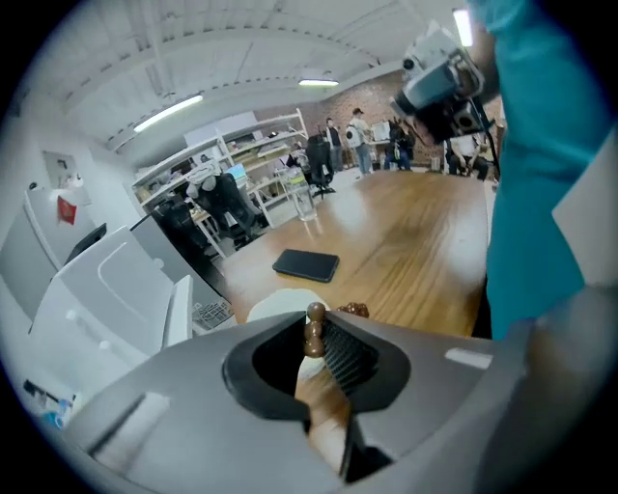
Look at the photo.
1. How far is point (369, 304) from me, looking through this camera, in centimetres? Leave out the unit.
28.0
